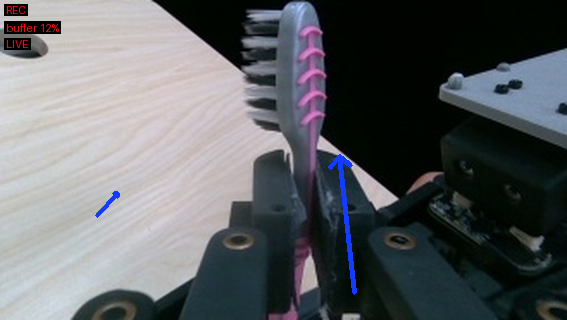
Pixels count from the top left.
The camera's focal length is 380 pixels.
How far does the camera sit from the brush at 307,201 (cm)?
9.4
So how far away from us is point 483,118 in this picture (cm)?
15.3
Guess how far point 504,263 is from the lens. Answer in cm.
14.1
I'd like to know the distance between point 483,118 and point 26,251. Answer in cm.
26.1
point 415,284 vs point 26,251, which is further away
point 26,251
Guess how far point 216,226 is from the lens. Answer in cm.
31.6
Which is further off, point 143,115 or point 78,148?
point 143,115
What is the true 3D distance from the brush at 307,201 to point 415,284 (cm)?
3.7
